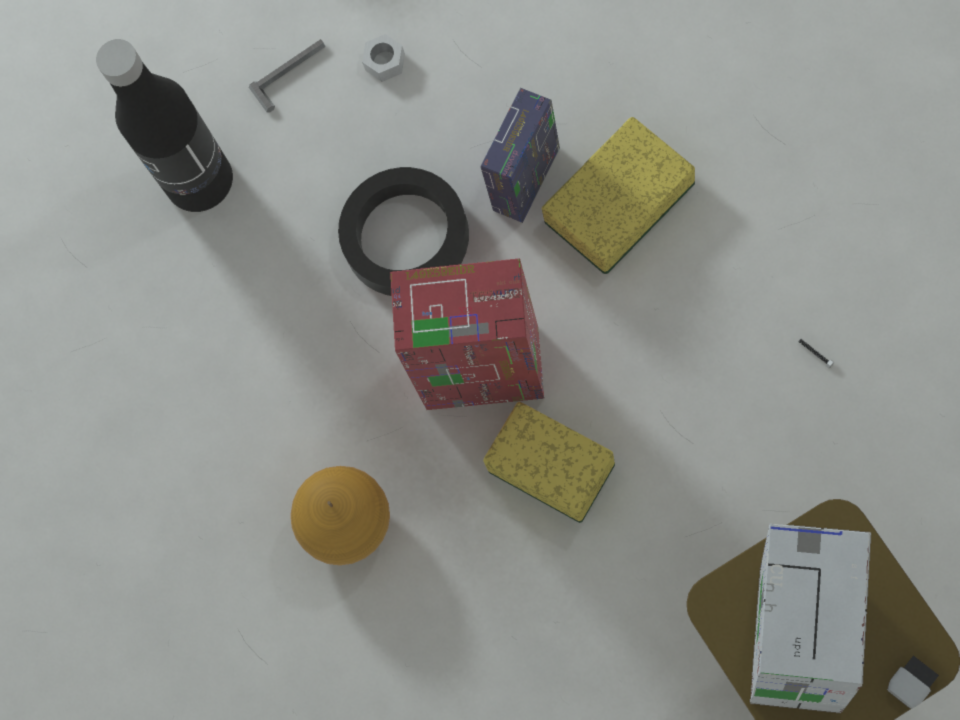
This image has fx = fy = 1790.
> What's the range from the camera to the box at [521, 155]? No need to be exact. Spell it out.
One hundred forty centimetres.
> What's the distance from my viewpoint to the sponge at [549, 461]? No need to be exact. Spell it out.
One hundred thirty-eight centimetres.
> Depth-wise, the spot at [447, 298] or the hex key at [280, 72]: which comes first?
The spot at [447, 298].
> From where this photo was taken, how far away is the spot at [171, 136]? No need to be exact. Spell it out.
One hundred thirty-nine centimetres.
> please estimate depth for the nut at [381, 47]
No need to be exact. Spell it out.
One hundred fifty-four centimetres.
